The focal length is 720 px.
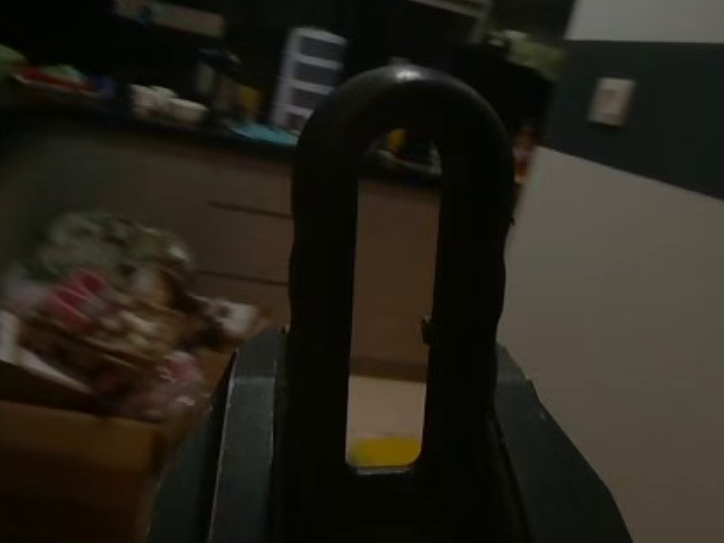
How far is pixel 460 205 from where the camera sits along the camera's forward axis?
0.253 feet

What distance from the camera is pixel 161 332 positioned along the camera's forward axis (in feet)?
4.893

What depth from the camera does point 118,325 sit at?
1442 millimetres

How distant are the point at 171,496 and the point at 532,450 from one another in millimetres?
38

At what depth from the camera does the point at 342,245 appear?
73mm

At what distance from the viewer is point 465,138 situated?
0.075m

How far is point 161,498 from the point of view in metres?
0.073

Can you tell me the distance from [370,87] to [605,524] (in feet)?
0.160

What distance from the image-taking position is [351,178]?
72mm

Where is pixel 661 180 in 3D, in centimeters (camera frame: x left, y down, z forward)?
(-44.2, -13.6, 108.4)

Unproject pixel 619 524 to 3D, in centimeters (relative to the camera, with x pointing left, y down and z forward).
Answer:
(-2.5, 2.5, 7.5)

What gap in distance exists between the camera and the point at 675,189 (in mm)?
1057

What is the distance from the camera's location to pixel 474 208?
7.7cm

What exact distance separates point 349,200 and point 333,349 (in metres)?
0.016

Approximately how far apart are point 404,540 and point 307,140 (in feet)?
0.152

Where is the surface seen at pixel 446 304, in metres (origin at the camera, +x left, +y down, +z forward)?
(-0.009, 0.003, 0.081)
